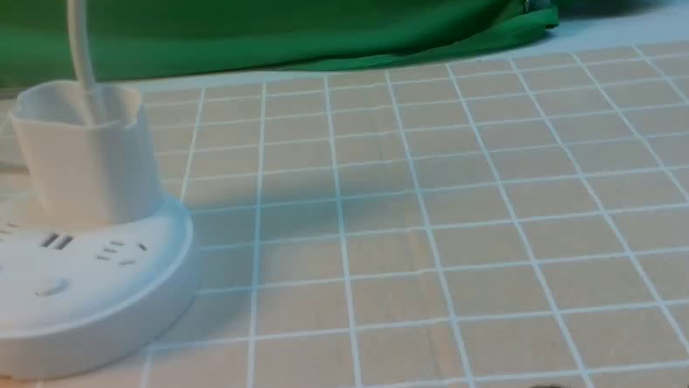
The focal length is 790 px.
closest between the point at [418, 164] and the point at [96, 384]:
The point at [96, 384]
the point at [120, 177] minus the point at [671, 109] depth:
-15 centimetres
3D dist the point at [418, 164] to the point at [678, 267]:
17 centimetres
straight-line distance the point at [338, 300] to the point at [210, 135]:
21 centimetres
